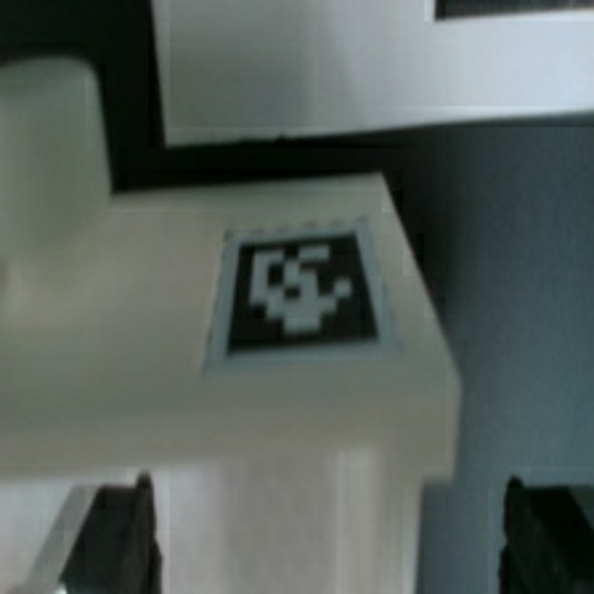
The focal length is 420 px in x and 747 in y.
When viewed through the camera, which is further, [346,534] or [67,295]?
[346,534]

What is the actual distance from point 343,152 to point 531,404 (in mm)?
61

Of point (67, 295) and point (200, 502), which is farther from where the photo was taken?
point (200, 502)

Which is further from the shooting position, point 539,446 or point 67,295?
point 539,446

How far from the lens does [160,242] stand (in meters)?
0.073

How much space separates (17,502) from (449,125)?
0.111m

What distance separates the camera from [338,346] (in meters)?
0.054

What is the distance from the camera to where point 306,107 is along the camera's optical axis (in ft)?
0.273

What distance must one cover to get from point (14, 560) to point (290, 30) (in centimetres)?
10.0

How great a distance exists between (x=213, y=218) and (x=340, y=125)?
28 millimetres

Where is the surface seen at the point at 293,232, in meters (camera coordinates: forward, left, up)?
(0.074, 0.001, 0.006)

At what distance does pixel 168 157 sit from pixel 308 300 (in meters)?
0.041

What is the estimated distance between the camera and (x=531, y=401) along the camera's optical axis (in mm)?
104

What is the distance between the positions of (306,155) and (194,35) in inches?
0.98

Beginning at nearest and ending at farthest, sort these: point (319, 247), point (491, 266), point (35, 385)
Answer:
point (35, 385), point (319, 247), point (491, 266)

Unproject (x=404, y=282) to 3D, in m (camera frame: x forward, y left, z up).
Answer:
(0.062, -0.015, 0.001)

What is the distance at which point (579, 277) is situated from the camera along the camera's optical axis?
9.6 cm

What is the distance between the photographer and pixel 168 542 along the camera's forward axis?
105 mm

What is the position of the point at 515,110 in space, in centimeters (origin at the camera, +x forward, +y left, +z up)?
(8.5, -4.3, 2.1)

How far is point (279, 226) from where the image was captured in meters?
0.075

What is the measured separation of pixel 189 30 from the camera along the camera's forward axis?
0.259ft

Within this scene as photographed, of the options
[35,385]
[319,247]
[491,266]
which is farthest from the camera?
[491,266]

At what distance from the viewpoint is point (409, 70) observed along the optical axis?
0.270 ft
